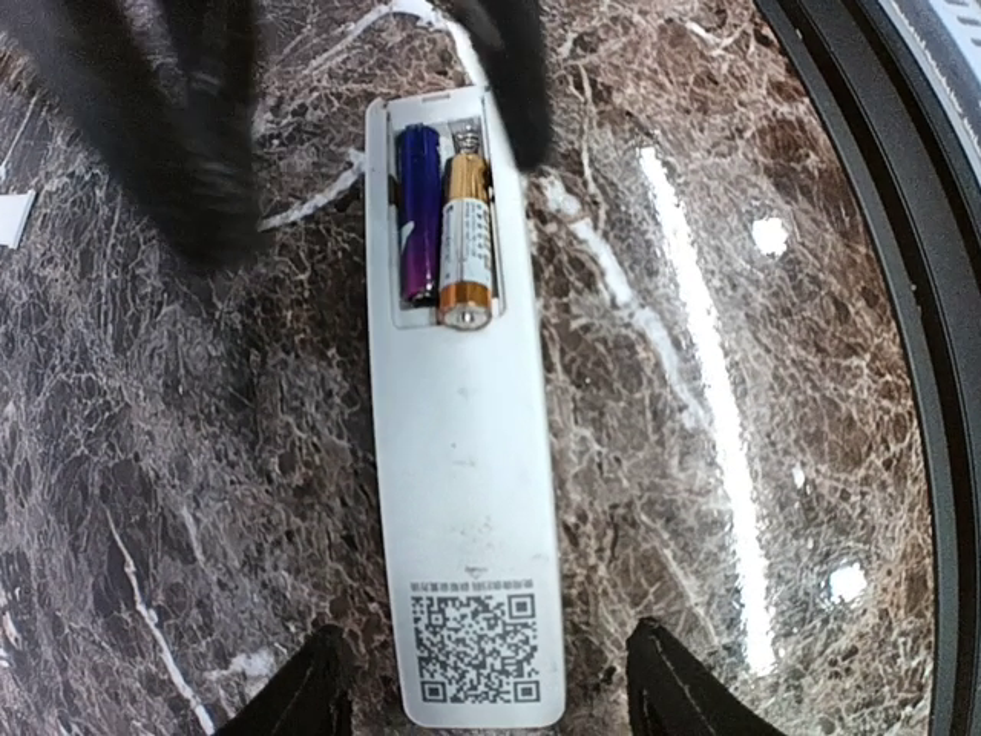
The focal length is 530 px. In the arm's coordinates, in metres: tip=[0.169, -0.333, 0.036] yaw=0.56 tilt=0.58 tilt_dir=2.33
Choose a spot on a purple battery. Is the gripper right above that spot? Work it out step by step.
Purple battery: at (420, 177)
Going straight down, the gripper lands at: (493, 640)
Gap right in the picture ≈ -0.015 m
Gap up in the picture ≈ 0.099 m
Picture right, in the arm's axes = (cos(yaw), sin(yaw)) = (cos(0.56), sin(0.56)) = (0.847, 0.531)
Picture up, in the arm's axes = (-sin(yaw), cos(yaw)) = (-0.531, 0.847)
Move = gap right · picture right + gap up · picture up = -0.015 · (0.847, 0.531) + 0.099 · (-0.531, 0.847) = (-0.065, 0.076) m
Goal = tip + move = (0.169, -0.333) + (-0.065, 0.076) = (0.104, -0.257) m
Distance to move = √((-0.065)² + 0.076²) = 0.100 m
Lined up (within 0.02 m)? 0.100 ≥ 0.02, so no
